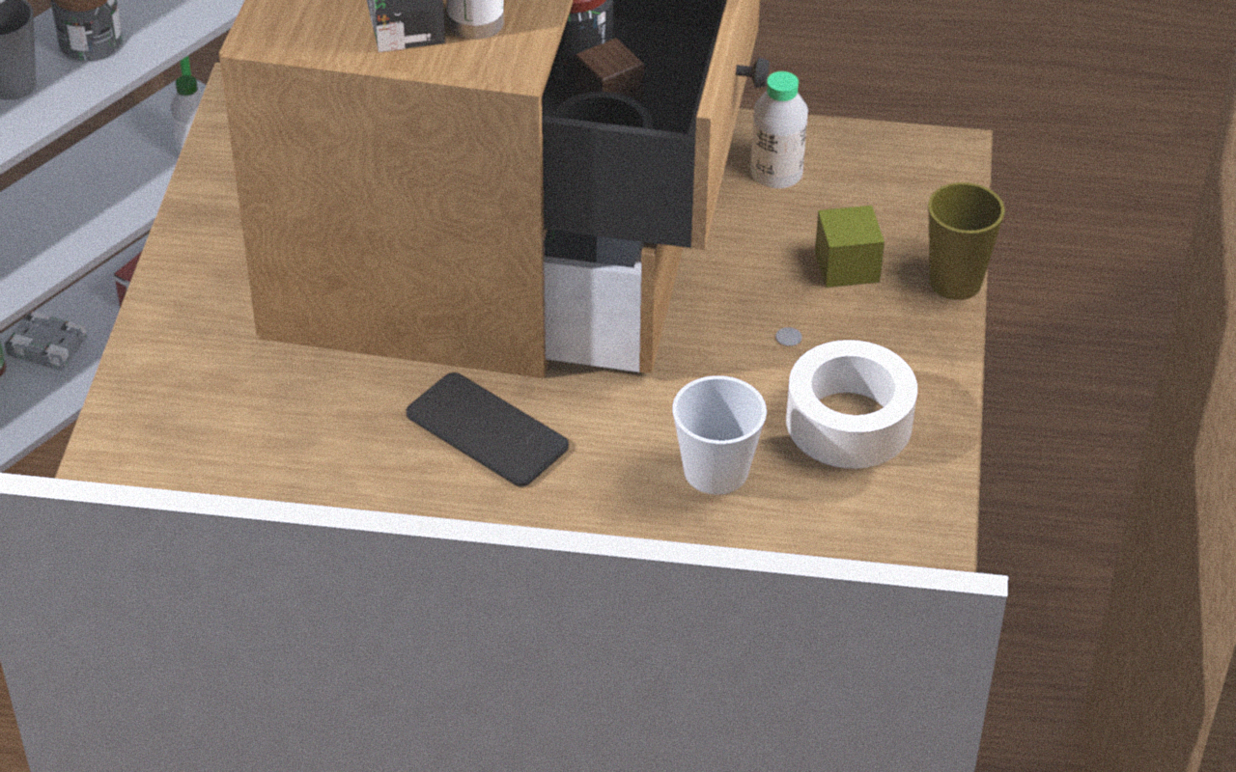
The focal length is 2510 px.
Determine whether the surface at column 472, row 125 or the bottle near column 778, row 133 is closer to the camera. the surface at column 472, row 125
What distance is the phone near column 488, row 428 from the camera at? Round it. ~226 cm
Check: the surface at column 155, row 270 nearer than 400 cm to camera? yep
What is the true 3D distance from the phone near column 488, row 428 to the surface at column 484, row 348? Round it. ~8 cm
